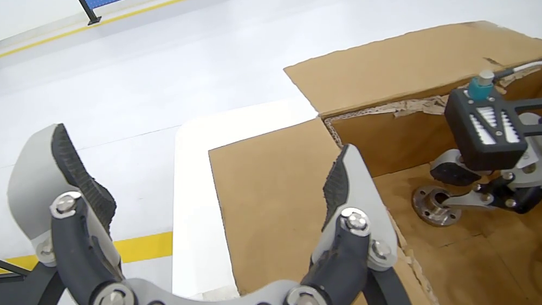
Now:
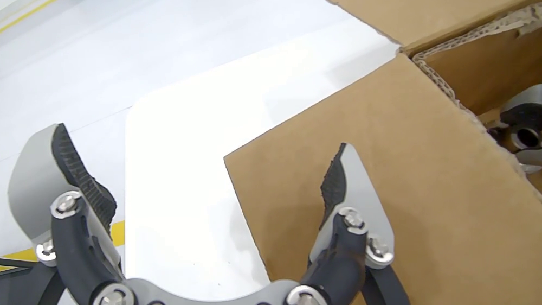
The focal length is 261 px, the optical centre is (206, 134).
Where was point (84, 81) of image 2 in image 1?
[102, 105]
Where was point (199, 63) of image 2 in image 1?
[213, 105]
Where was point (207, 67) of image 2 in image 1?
[219, 109]
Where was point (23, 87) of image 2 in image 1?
[40, 101]
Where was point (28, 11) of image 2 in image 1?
[56, 35]
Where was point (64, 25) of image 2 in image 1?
[90, 53]
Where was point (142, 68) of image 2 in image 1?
[159, 102]
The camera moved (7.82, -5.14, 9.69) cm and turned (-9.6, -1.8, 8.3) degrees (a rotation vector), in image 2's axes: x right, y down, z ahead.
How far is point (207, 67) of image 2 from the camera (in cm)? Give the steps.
Same point in image 1: (219, 109)
Lens distortion: small
Without the rotation = (219, 109) rotated by (9.6, 1.8, -8.3) degrees = (221, 61)
Disparity in x = 221 − 207 = 14 px
Pixels from centre = 221 − 206 = 15 px
Depth = (focal length × move right − pixels from centre × move ahead) / disparity = (261 × 7.82 − 15 × 9.69) / 14 = (2041.02 − 145.35) / 14 = 1895.67 / 14 = 135.4 cm
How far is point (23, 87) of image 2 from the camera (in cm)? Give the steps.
Same point in image 1: (40, 101)
Lens distortion: too large to triangulate
Estimated depth ≈ 187.9 cm
